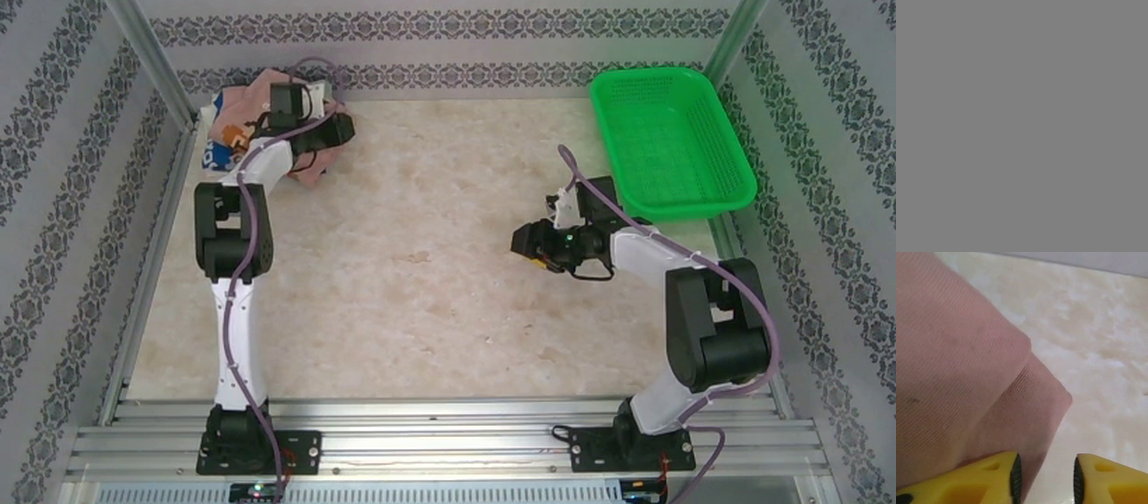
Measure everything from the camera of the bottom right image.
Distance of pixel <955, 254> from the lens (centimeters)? From the viewpoint of this photo, pixel <955, 254> is 18.4 cm away.
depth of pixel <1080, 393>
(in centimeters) The estimated depth of pixel <1080, 393> from the camera is 19.0 cm.
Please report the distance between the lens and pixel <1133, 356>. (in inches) Pixel <1133, 356> is at a depth of 8.8 in.
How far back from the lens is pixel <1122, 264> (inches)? Seen from the camera, pixel <1122, 264> lies at a depth of 9.3 in.
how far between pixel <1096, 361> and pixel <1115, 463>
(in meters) The distance from pixel <1096, 361> to pixel <1115, 463> is 0.131 m.
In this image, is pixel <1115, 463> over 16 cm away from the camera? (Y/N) N
